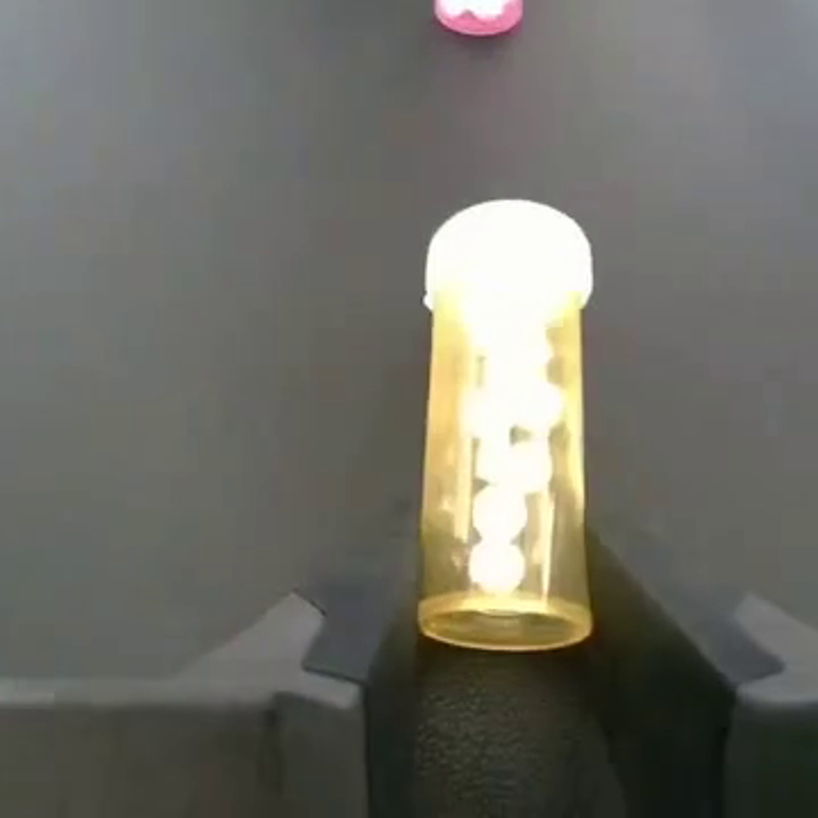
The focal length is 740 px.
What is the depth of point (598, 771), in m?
0.094
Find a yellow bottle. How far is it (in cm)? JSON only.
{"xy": [505, 587], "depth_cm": 9.0}
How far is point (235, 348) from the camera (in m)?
0.125
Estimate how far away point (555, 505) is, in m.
0.097
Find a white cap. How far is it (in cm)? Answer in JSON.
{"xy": [512, 248], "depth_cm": 11.3}
